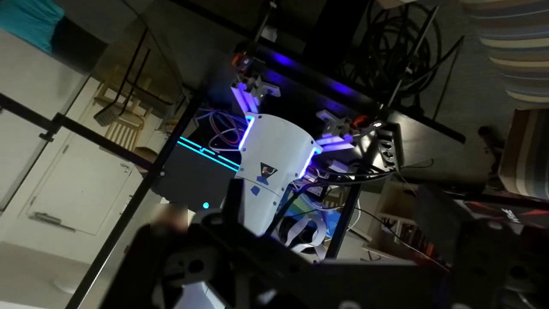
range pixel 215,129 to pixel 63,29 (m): 1.15
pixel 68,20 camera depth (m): 1.56
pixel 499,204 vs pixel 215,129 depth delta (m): 1.19
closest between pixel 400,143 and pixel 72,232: pixel 400,143
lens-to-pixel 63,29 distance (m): 1.54
